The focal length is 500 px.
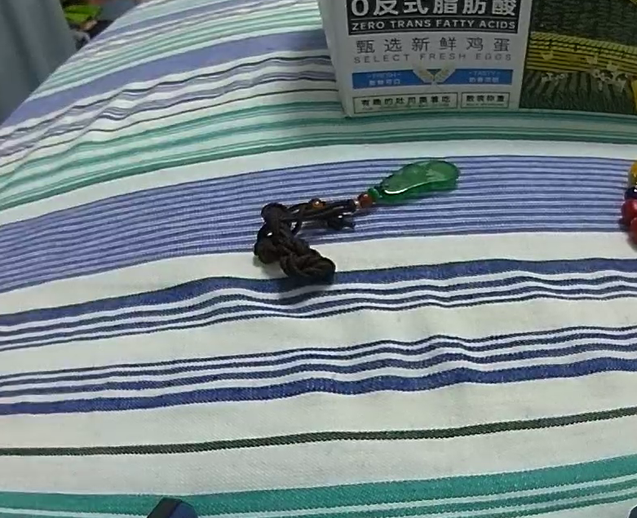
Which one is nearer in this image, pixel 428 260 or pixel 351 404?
pixel 351 404

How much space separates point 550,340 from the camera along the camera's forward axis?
0.130 m

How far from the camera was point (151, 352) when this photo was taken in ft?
0.484

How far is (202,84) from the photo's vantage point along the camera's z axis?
30.7 centimetres

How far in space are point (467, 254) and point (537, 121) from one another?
10.9 centimetres

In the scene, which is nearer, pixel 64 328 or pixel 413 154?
pixel 64 328

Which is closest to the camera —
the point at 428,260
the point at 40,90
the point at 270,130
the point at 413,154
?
the point at 428,260

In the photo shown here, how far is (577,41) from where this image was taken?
20.2cm

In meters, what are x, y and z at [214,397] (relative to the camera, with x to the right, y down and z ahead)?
(-0.029, 0.036, 0.132)

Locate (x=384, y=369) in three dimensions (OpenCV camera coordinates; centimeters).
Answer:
(1.7, 2.9, 13.1)

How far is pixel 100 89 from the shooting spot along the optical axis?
350mm

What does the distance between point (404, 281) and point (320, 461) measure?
0.063 meters

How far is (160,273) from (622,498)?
15.9 centimetres

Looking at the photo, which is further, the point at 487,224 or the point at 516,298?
the point at 487,224

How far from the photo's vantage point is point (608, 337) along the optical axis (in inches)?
5.02

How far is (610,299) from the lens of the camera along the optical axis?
0.137m

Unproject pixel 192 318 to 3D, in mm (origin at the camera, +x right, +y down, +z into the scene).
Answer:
(-40, 17, 155)

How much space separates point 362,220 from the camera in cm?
17.9

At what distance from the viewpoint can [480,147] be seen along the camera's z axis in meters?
0.209

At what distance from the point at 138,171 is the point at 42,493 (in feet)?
0.515

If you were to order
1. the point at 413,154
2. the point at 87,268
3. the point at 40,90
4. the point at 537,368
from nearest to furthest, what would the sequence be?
the point at 537,368
the point at 87,268
the point at 413,154
the point at 40,90

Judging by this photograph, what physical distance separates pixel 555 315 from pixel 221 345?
9.9 centimetres

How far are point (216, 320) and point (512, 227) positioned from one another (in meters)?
0.104
